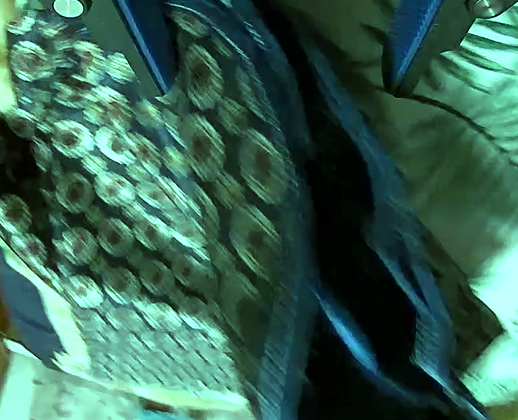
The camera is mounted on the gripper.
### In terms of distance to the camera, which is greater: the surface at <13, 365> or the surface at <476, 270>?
The surface at <13, 365>.

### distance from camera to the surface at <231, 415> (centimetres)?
195.2 cm.

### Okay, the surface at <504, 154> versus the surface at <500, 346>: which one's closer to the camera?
The surface at <504, 154>.

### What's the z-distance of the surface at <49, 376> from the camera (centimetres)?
184.0 cm.

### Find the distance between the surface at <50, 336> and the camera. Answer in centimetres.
109.8 cm.

